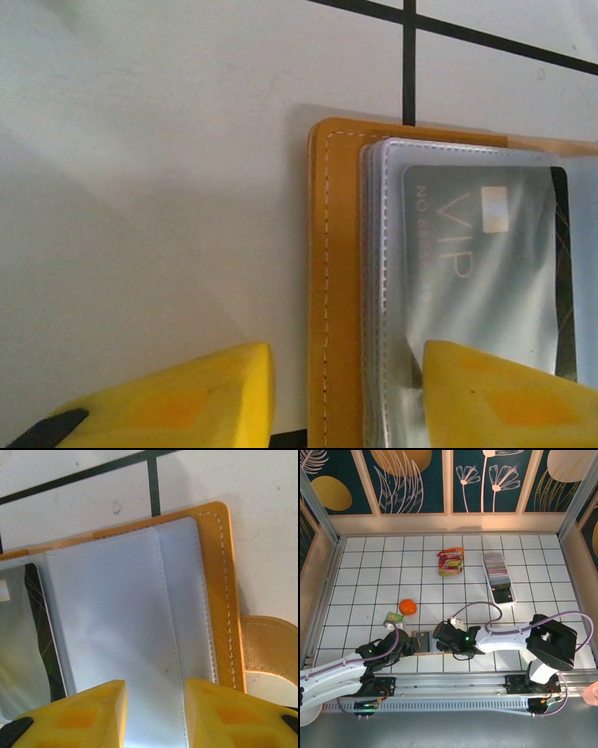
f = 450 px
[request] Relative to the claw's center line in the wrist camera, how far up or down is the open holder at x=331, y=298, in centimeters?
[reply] 1.0cm up
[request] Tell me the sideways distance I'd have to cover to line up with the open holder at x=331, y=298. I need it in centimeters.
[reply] 0.3cm to the left
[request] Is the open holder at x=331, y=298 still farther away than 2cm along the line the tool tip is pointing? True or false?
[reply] false
